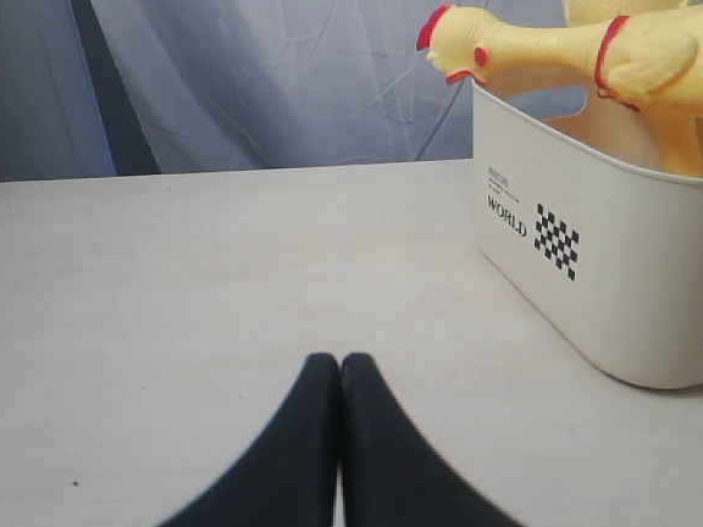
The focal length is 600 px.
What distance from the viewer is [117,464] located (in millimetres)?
351

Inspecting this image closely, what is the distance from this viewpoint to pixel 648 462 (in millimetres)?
337

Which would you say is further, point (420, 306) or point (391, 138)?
point (391, 138)

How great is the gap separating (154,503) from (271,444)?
283 millimetres

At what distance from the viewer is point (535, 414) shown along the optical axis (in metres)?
0.369

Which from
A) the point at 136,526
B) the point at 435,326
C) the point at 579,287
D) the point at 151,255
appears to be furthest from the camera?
the point at 151,255

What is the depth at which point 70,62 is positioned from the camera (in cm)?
91.0

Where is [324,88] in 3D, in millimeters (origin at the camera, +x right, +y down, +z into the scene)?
(-38, -245, 829)

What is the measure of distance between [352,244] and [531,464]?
0.868ft

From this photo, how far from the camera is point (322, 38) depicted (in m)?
0.794

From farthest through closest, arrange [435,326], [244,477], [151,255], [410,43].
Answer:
[410,43]
[151,255]
[435,326]
[244,477]

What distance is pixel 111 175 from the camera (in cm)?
99.0

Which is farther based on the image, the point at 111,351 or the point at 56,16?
the point at 56,16

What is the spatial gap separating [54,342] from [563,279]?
36.4 cm

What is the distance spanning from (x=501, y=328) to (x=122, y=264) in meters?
0.331

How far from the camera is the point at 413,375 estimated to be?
40.1cm

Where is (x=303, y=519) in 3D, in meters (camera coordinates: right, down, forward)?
(-0.005, 0.027, 0.066)

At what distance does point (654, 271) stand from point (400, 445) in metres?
0.289

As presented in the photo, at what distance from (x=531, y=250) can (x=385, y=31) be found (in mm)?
471

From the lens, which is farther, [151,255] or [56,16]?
[56,16]

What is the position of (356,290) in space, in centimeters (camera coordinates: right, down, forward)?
(0.4, 2.2, 48.6)

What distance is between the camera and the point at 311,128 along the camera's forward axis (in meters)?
0.859

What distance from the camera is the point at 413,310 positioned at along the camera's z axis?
0.460 metres
